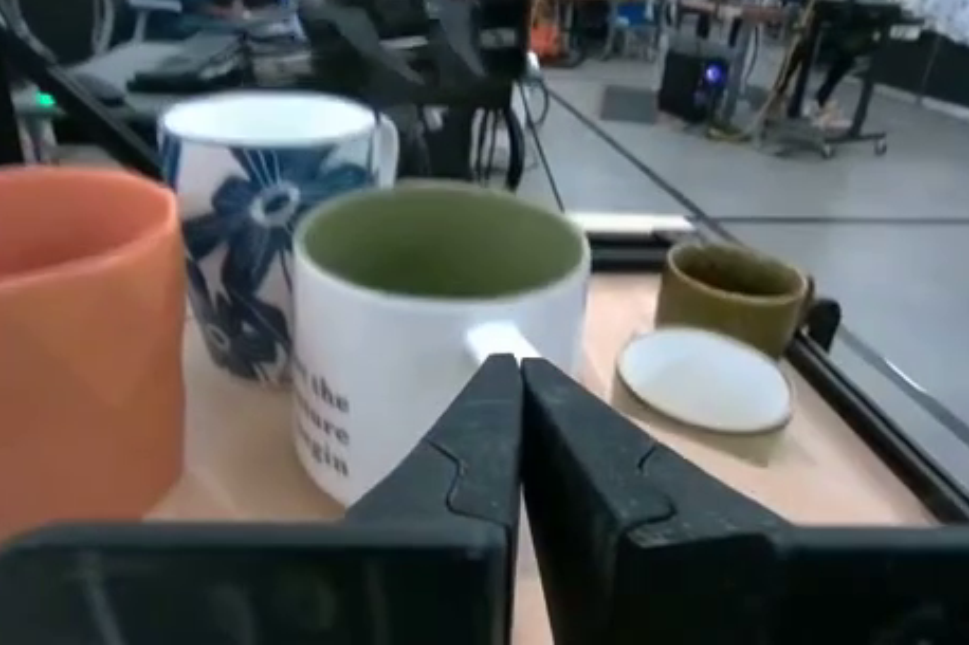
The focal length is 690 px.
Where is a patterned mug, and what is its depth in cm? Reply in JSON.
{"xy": [265, 149], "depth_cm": 22.7}
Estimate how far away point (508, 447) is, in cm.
7.3
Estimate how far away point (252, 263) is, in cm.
24.5
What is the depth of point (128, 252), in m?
0.176
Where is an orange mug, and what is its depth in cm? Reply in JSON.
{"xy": [62, 419], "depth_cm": 18.0}
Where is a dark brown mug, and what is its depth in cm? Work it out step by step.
Position in the image: (754, 305)
Opposite edges: (664, 276), (805, 314)
Size in the image = sqrt((805 - 664)^2 + (314 - 276)^2) = 146 px
Real size: about 10.3 cm
Distance from the camera = focal length * real size / size in the image = 690 * 10.3 / 146 = 48.7 cm
